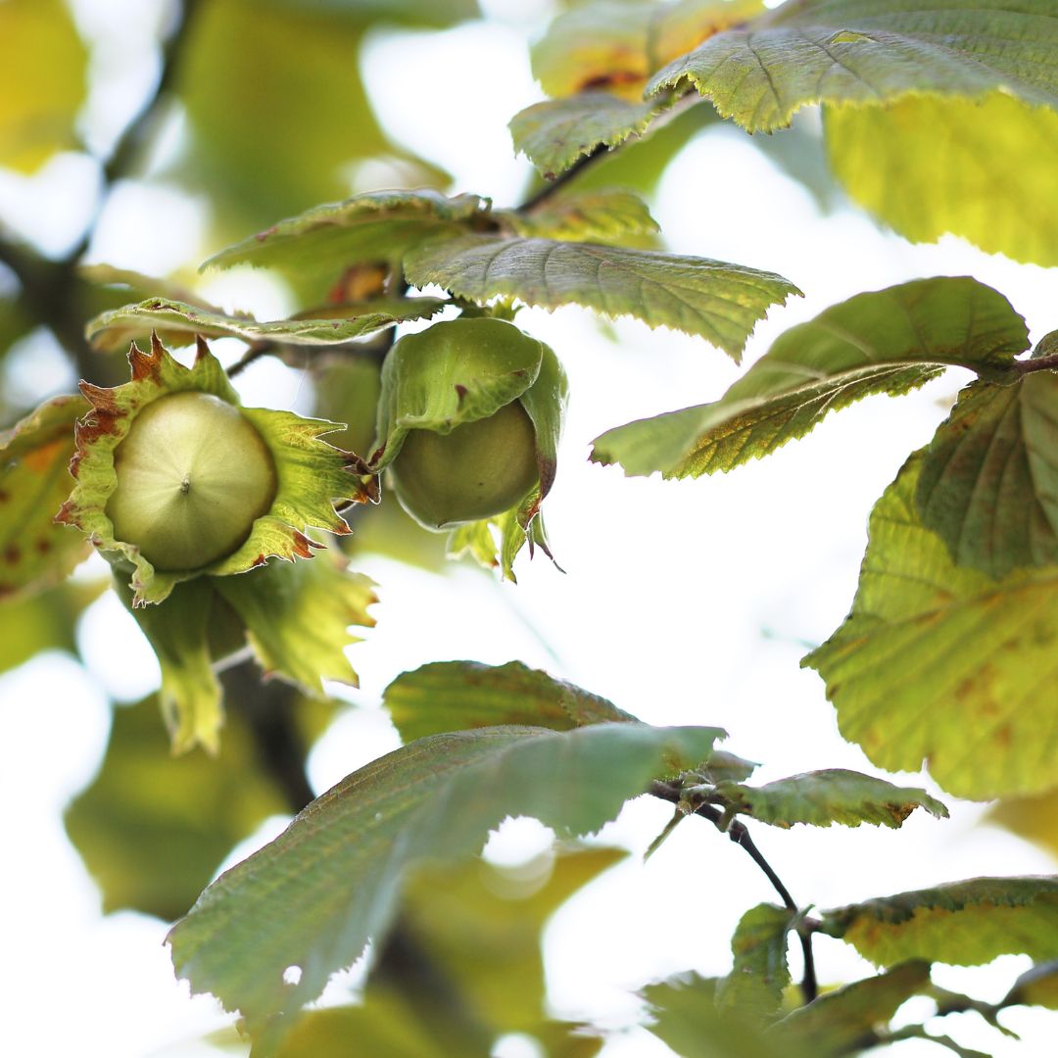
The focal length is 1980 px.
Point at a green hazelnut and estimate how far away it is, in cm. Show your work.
Pixel: (189, 480)
Edges: (158, 567), (221, 400)
Size in pixels = sqrt((221 - 158)**2 + (567 - 400)**2) = 178 px
Actual size ~ 2.0 cm
Distance = focal length * actual size / size in pixels = 1980 * 2.0 / 178 = 22.2 cm
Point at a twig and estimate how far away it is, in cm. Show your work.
Pixel: (763, 864)
Edges: (661, 782), (818, 989)
Size in pixels = sqrt((818 - 661)**2 + (989 - 782)**2) = 260 px
Actual size ~ 2.9 cm
Distance = focal length * actual size / size in pixels = 1980 * 2.9 / 260 = 22.1 cm
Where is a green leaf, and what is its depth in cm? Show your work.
Pixel: (393, 838)
Edges: (176, 965), (714, 728)
Size in pixels = sqrt((714 - 176)**2 + (965 - 728)**2) = 588 px
Actual size ~ 5.9 cm
Distance = focal length * actual size / size in pixels = 1980 * 5.9 / 588 = 19.9 cm
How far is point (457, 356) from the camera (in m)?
0.220
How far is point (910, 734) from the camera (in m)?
0.230
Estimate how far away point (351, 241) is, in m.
0.240
